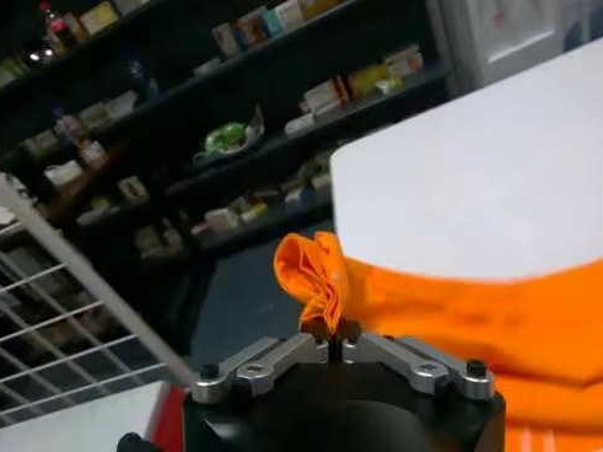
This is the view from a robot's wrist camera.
Input: Between point x=179, y=344 and point x=123, y=134, what's the distance, in m? Roughly is fine. Use a full sentence.
Output: The vector from point x=179, y=344 to point x=123, y=134 has a length of 1.1 m.
Input: Give me the range from the camera to point x=75, y=167. [m] Roughly is fine. Use a full sentence.
Output: Measured from the camera, point x=75, y=167 is 1.6 m away.
Input: From this vantage point, how far off is point x=468, y=90, in m? Roughly is fine. Use a full sentence.
Output: Point x=468, y=90 is at a depth of 1.7 m.
Input: In this picture, how far from the camera is point x=537, y=26, in m? Roughly is fine. Use a full sentence.
Output: The camera sees point x=537, y=26 at a depth of 1.4 m.
Input: How far does point x=409, y=80 lie from the point of view of this shot, in m? Roughly is fine. Use a full sentence.
Output: From the lens, point x=409, y=80 is about 1.7 m away.
Input: distance point x=468, y=90 and point x=75, y=167
[m] Roughly is fine. Use a full sentence.
Output: A straight line from point x=468, y=90 to point x=75, y=167 would be 1.6 m long.
Input: How far apart, point to point, are point x=456, y=68 and point x=537, y=26, in m? Roughly is fine. Use a full sentence.
Output: Going straight from point x=456, y=68 to point x=537, y=26 covers 0.3 m.
